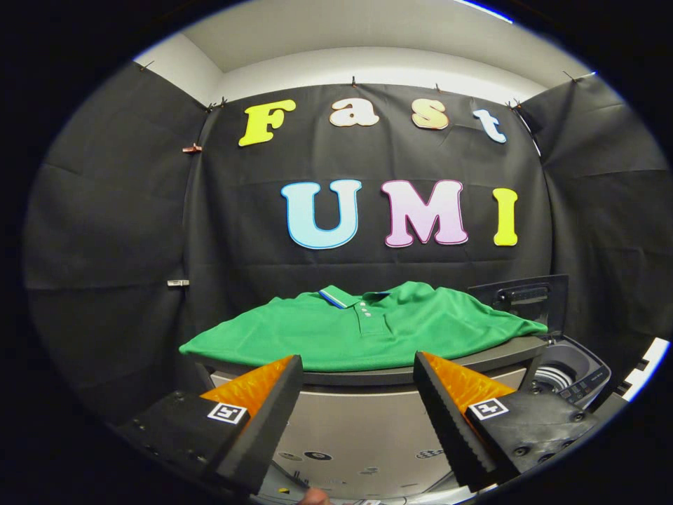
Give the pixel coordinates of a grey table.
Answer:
[507, 353]

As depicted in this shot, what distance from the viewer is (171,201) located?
855mm

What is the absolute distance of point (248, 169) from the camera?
0.944 m

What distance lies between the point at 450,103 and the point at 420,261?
1.052 metres

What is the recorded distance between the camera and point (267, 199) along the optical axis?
3.062 ft

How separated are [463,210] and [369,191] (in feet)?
1.380

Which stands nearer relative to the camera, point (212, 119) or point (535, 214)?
point (535, 214)

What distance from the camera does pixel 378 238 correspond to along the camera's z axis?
0.897 m

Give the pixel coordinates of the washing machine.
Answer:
(569,375)

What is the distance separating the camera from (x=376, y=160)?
0.912 meters

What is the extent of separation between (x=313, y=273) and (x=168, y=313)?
2.409 feet

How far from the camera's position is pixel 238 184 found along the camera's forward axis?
0.944 meters

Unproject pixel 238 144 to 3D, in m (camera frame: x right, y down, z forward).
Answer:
(-0.496, -0.616, 0.947)

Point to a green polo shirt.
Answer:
(359, 330)

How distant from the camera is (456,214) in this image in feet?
2.873

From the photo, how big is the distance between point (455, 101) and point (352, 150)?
0.765 meters

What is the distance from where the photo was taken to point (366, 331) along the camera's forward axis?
27.3 centimetres

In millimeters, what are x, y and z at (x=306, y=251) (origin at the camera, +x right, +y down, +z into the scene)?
(-123, -5, 918)
